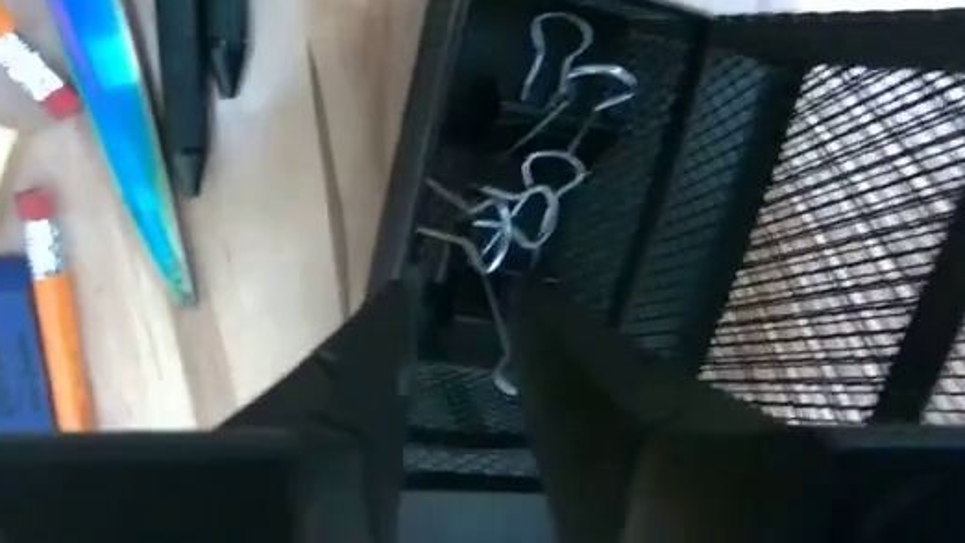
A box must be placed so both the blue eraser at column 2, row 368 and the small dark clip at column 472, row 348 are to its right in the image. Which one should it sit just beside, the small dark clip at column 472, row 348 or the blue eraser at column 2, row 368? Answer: The blue eraser
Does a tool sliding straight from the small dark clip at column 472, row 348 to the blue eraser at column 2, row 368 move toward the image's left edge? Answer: Yes
